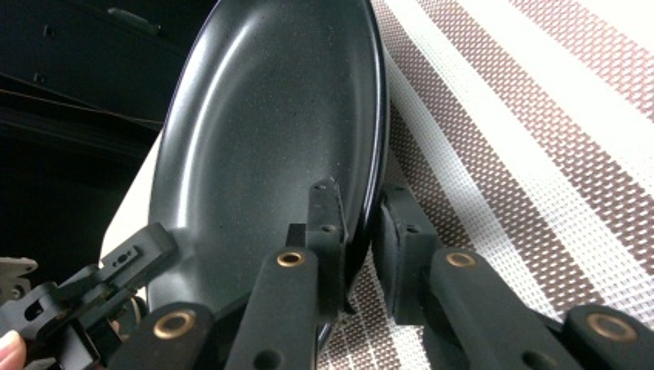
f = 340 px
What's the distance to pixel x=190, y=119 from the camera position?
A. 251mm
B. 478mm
A
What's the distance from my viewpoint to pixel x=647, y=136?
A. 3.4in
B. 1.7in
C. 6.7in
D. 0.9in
A
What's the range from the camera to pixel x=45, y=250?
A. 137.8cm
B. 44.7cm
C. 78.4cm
A
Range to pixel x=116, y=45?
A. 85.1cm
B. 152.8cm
B
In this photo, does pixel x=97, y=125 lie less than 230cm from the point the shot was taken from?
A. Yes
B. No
A
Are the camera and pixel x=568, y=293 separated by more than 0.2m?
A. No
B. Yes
A
